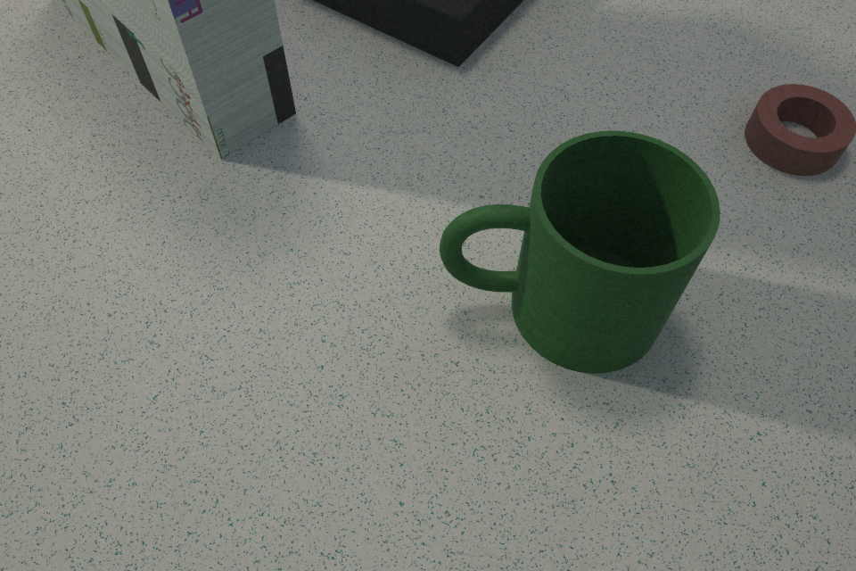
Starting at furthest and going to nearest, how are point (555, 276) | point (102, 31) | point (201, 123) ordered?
point (102, 31) > point (201, 123) > point (555, 276)

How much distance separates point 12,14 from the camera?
47.7cm

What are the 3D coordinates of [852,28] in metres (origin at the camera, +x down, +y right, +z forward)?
(-0.170, 0.280, 0.477)

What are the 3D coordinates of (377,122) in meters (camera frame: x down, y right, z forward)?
(-0.096, -0.030, 0.426)

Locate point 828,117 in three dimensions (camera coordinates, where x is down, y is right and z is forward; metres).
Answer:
(-0.095, 0.227, 0.410)

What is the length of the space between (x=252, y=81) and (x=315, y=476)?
8.32 inches

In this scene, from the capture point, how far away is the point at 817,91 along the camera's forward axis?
0.417m

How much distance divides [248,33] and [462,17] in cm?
12.9

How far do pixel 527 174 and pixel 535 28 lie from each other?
0.418 ft

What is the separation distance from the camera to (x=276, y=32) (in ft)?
1.242

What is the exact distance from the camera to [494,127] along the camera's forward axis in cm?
42.5

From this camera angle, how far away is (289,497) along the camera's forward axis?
1.004 feet

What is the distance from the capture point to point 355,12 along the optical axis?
470mm

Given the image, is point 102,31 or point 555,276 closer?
point 555,276

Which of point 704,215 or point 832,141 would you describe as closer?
point 704,215

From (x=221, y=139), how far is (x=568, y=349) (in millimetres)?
220

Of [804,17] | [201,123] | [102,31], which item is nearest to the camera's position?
[201,123]

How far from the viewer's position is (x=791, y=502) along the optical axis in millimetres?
307

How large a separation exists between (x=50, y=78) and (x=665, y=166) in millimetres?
367

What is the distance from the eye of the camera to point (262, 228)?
383 mm

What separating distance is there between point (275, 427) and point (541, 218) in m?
0.149

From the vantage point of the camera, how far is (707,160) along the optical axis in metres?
0.413
